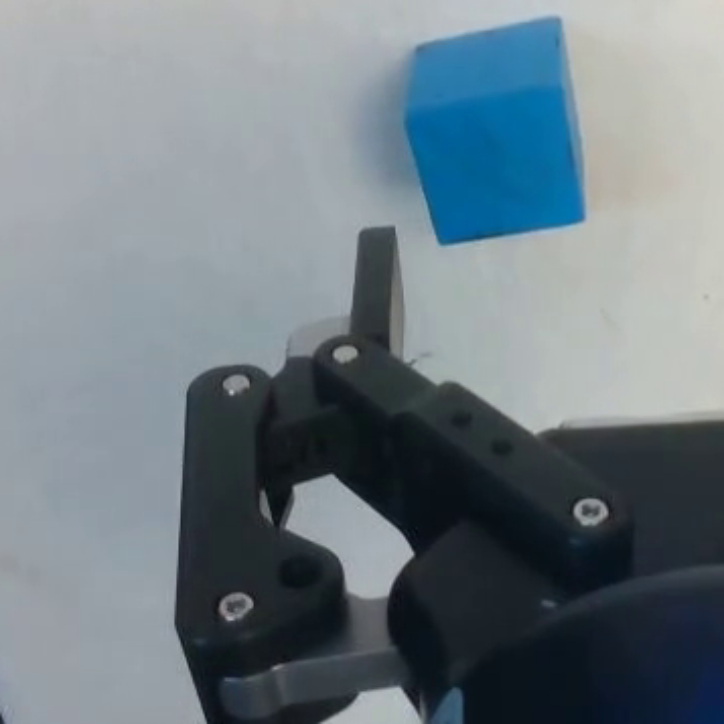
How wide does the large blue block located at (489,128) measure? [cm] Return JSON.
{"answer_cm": 5.1}

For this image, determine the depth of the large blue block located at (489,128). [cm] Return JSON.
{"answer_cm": 37.4}

